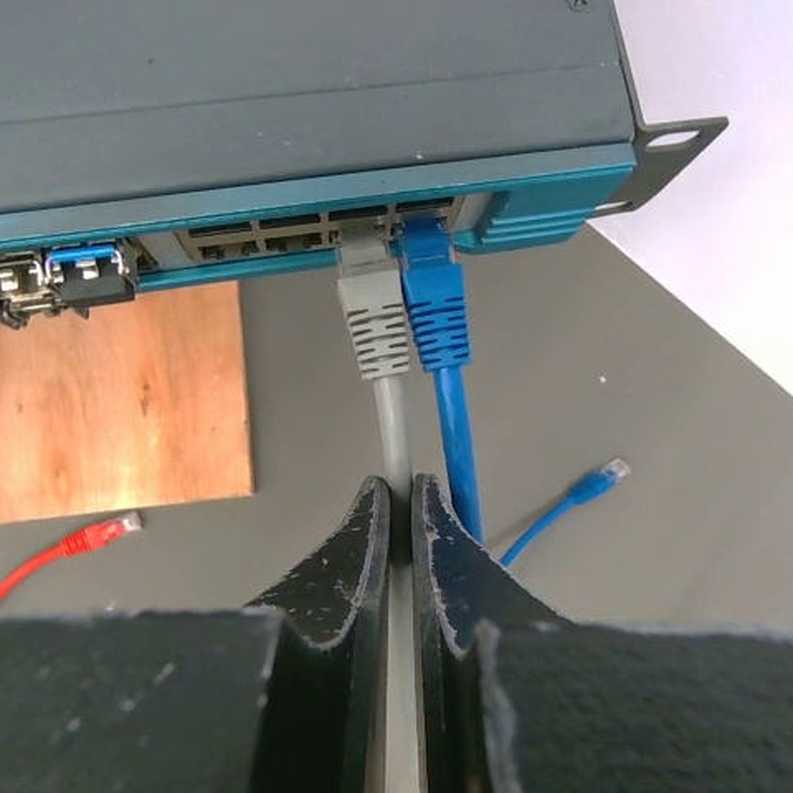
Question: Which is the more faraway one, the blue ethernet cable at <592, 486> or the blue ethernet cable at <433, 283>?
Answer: The blue ethernet cable at <592, 486>

